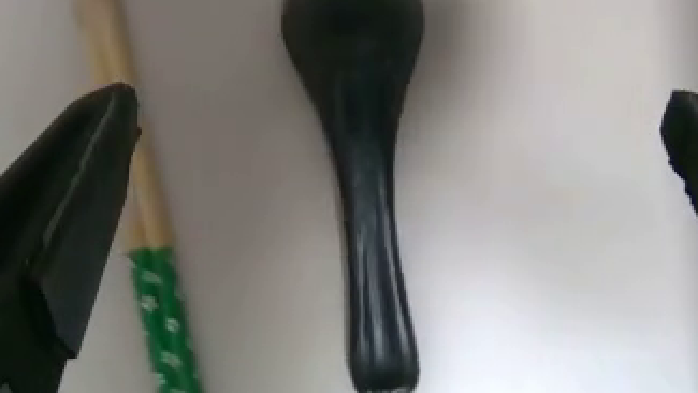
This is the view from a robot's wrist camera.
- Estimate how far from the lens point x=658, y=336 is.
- 25.5 cm
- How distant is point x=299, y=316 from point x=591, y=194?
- 11.3 cm
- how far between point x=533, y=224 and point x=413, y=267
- 4.6 cm
